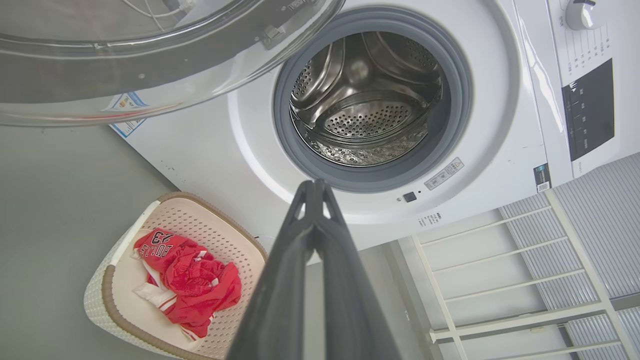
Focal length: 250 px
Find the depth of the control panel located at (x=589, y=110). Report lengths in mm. 382 millimeters
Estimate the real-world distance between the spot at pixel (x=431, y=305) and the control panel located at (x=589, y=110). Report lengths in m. 2.002 meters
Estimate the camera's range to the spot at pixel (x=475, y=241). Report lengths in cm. 182.0 centimeters
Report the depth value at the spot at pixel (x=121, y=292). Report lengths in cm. 42.3 centimeters
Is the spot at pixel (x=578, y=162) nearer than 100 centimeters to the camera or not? yes
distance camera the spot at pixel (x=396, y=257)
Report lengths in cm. 197.7 centimeters
